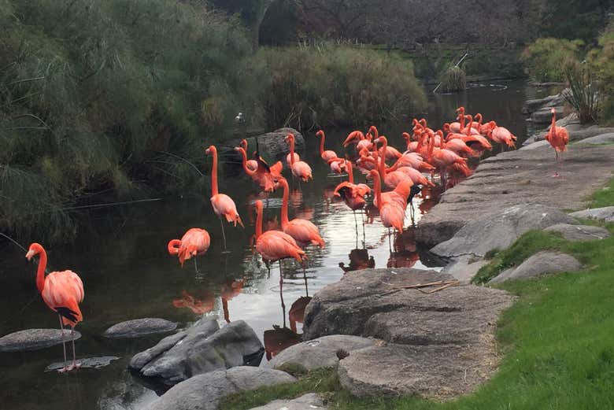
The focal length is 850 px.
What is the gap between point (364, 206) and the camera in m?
12.4

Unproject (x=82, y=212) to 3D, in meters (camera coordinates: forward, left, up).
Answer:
(14.70, 3.89, -0.12)

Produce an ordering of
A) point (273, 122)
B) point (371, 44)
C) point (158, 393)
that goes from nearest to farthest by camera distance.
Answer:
point (158, 393) < point (273, 122) < point (371, 44)

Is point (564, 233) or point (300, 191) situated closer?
point (564, 233)

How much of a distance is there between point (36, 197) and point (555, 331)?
795 centimetres

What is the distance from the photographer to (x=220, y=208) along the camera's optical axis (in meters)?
11.1

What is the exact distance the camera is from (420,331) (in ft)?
17.4

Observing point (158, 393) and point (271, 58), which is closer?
point (158, 393)

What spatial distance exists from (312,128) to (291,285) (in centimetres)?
1746

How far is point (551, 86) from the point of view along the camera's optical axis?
38188mm

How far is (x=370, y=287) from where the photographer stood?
6.40m

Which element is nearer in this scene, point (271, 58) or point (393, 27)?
point (271, 58)

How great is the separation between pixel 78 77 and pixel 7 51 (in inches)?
58.2

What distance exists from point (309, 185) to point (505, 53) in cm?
3467

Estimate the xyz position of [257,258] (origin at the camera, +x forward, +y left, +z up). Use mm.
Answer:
(10516, 609, -663)

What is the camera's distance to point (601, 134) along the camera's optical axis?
15266 mm

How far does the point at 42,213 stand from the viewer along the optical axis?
1158 centimetres

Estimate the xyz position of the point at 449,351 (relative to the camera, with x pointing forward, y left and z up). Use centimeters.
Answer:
(496, -83, -86)

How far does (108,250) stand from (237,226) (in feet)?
6.21

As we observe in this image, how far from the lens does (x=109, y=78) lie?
13.2 metres

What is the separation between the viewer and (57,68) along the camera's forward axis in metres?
11.6

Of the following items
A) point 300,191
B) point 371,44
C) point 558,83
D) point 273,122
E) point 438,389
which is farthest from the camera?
point 371,44

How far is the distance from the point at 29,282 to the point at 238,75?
971 cm
